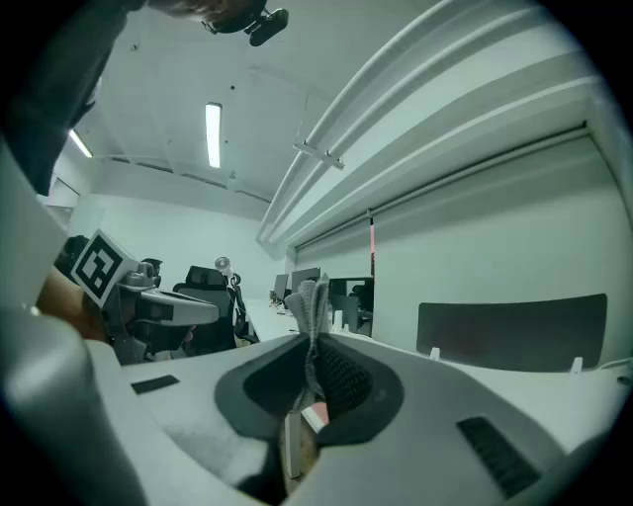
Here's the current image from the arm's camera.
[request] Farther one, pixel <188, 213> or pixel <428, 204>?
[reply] Pixel <188, 213>.
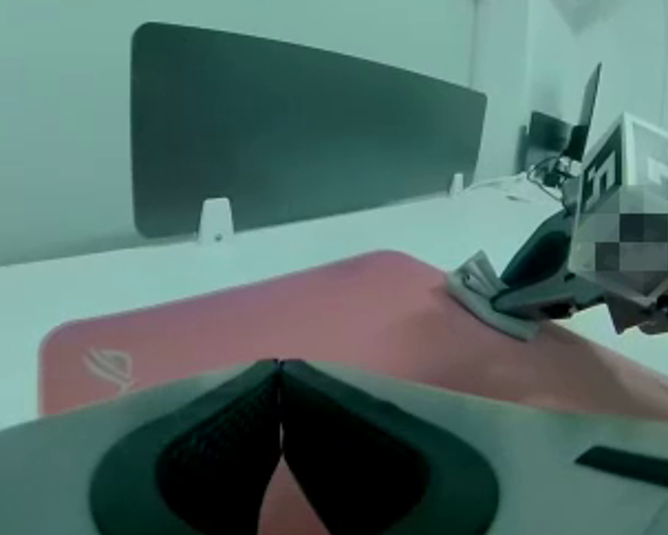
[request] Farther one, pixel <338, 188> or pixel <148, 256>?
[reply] Pixel <338, 188>.
